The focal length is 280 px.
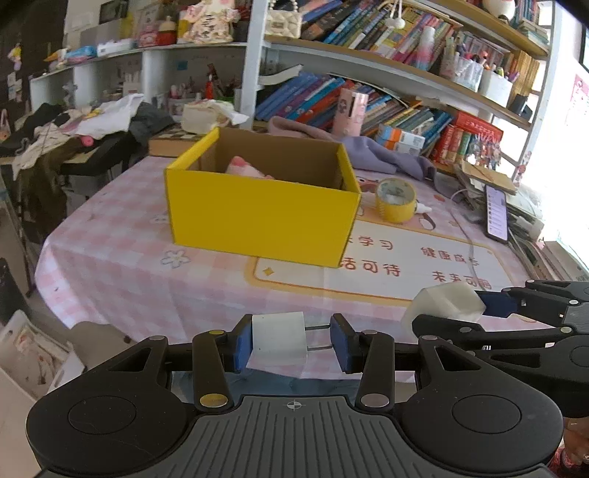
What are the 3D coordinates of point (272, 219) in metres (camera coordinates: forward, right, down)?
(0.328, -0.029, -0.042)

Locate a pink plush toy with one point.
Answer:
(245,170)

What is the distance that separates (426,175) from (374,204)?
309mm

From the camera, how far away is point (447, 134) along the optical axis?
0.749m

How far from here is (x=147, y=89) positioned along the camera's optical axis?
739mm

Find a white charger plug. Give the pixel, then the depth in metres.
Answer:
(279, 338), 0.130 metres

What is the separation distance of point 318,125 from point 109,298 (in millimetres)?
741

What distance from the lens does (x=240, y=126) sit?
2.426 ft

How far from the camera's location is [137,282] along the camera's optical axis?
32.9 cm

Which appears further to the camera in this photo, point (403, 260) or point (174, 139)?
point (174, 139)

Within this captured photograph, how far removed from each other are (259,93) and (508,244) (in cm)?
83.8

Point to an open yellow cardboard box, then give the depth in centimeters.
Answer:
(261, 217), 32.7 centimeters

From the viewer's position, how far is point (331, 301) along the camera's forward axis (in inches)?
13.01

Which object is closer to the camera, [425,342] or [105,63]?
[425,342]

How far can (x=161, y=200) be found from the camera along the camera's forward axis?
0.445 m

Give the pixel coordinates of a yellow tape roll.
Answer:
(396,200)

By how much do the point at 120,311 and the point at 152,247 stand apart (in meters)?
0.143

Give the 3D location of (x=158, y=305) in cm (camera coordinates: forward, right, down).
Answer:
(35.2, -19.5, 7.3)

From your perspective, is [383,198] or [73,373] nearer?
[383,198]

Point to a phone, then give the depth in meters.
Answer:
(495, 213), 0.558 meters

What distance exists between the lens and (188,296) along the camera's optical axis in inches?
12.92

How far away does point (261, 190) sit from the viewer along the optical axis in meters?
0.303
